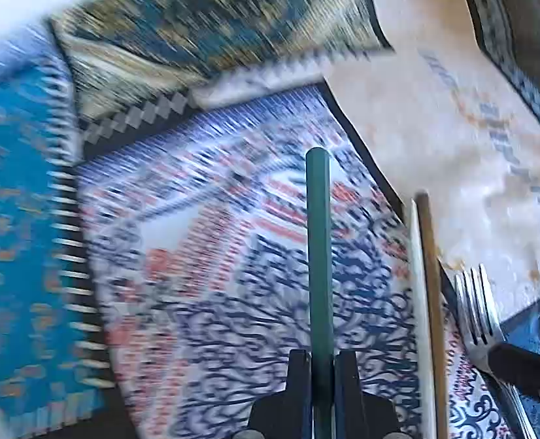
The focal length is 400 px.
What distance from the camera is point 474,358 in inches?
6.85

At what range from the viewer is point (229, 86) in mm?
257

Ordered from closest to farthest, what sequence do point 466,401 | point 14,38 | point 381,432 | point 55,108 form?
point 381,432, point 466,401, point 14,38, point 55,108

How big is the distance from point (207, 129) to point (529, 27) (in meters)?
0.29

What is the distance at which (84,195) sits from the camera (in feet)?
0.72

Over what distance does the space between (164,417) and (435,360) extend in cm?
13.2

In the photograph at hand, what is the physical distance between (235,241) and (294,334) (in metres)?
0.06

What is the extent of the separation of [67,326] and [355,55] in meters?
0.26

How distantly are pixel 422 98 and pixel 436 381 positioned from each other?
18.9 centimetres

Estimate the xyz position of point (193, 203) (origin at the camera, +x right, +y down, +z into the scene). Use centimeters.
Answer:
(-4.2, -0.9, 21.8)

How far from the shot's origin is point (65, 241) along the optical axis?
206 millimetres

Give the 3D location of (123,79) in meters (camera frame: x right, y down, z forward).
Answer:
(-0.108, -0.103, 0.268)

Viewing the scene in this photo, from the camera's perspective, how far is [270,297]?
0.19m

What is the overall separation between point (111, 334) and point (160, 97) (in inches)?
6.18

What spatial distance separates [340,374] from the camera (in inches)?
3.83

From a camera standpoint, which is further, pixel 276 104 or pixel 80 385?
pixel 276 104

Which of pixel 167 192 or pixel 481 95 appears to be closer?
pixel 167 192

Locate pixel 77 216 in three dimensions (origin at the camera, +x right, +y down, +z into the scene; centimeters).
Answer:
(-11.2, -0.4, 21.4)

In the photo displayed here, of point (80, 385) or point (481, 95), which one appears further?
point (481, 95)

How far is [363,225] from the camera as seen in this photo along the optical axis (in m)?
0.21

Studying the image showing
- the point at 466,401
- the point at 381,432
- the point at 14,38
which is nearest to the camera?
the point at 381,432

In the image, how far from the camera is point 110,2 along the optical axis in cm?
22.8

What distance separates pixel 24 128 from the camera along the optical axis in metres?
0.25
